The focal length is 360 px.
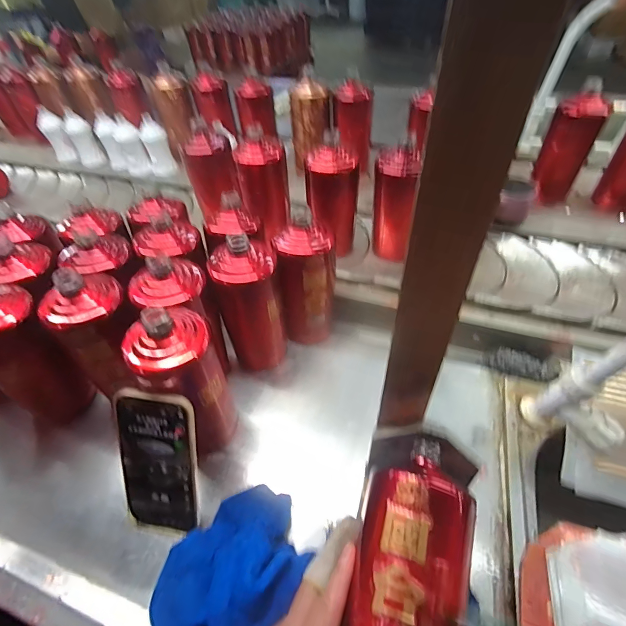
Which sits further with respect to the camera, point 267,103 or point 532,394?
point 267,103

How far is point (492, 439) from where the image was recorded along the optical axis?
0.435 m

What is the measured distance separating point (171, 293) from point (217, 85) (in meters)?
0.610

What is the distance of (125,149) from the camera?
80.0 cm

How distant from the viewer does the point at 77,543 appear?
376 millimetres

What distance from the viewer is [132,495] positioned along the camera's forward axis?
37.6 centimetres

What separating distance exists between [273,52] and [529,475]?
190.8cm

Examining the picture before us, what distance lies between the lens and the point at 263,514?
0.368m

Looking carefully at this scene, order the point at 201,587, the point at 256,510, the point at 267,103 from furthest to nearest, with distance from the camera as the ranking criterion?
the point at 267,103
the point at 256,510
the point at 201,587

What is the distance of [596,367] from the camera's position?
360mm

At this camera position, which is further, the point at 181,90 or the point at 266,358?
the point at 181,90

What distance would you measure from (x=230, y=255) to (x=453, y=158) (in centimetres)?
29.6

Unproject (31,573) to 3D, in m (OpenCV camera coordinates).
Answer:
(-0.276, 0.255, 0.355)

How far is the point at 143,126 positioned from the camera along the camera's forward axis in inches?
29.90

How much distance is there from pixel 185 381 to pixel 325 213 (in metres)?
0.345

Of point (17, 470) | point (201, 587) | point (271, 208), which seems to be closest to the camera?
point (201, 587)

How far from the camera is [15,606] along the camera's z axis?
332 mm

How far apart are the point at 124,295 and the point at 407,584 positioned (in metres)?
0.371

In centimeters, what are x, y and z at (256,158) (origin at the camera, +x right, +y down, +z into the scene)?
(-8.6, -23.5, 55.4)

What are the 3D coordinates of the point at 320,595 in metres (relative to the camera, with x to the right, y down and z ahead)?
(0.005, 0.211, 0.271)

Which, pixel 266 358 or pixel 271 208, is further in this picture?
pixel 271 208

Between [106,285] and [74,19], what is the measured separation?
5.676 feet

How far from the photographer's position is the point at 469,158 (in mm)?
168
